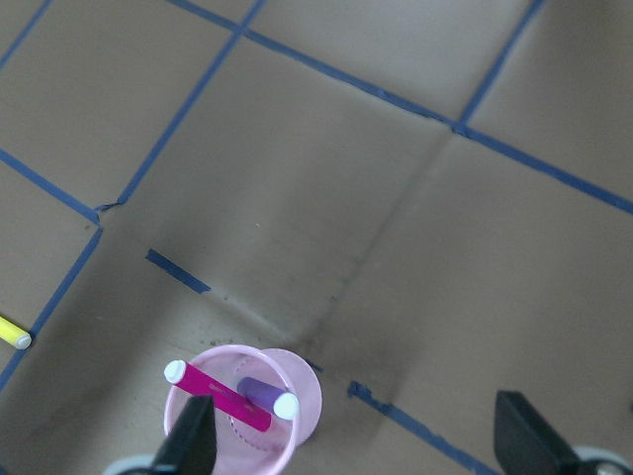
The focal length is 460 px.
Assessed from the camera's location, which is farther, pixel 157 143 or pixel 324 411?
pixel 157 143

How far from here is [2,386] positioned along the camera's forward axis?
0.427 m

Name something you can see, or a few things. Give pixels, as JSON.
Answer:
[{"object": "cup", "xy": [302, 391]}]

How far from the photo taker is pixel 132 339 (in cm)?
41.4

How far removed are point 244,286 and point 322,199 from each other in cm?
10.4

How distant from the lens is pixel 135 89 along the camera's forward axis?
47.4cm

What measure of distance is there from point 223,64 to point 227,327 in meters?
0.260

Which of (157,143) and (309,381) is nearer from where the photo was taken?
(309,381)

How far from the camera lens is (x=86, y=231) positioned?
0.447 metres

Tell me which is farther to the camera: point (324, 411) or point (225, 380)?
point (324, 411)

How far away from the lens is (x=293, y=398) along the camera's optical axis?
271 mm

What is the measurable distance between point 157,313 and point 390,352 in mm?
211

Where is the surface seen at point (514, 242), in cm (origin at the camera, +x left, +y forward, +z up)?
(-15.7, 37.3, -0.7)

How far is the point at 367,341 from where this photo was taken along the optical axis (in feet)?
1.235

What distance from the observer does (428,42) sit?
426mm

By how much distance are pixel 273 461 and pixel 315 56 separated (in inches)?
13.93

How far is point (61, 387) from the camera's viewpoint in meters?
0.416

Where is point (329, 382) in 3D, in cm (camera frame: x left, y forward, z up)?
(-0.6, 37.4, -12.1)
